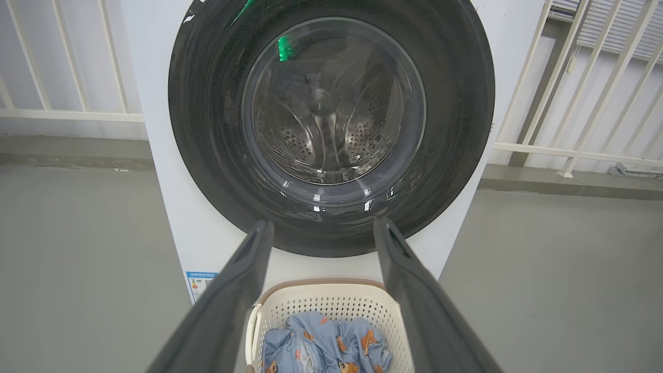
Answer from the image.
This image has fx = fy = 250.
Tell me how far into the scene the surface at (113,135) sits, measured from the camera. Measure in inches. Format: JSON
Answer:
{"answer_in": 47.9}
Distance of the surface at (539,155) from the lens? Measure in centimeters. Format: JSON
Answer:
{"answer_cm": 145.4}
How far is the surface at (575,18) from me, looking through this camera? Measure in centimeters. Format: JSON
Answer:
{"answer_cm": 105.1}
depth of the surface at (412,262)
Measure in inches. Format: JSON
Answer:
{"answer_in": 3.2}
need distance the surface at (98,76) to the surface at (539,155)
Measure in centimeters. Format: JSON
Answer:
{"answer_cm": 225.9}
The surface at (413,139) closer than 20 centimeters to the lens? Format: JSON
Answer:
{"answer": false}
